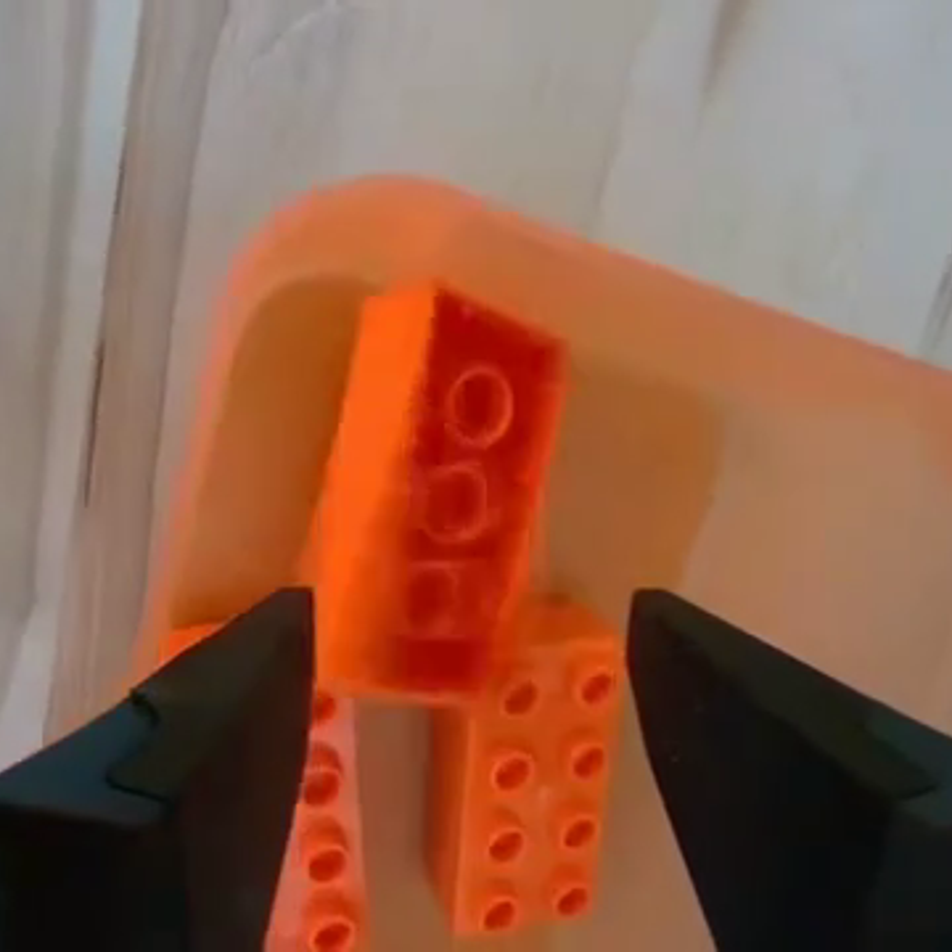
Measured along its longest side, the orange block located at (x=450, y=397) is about 6.0cm.
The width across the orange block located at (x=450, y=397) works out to 3.3cm.
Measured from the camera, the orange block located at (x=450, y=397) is 12.2cm away.
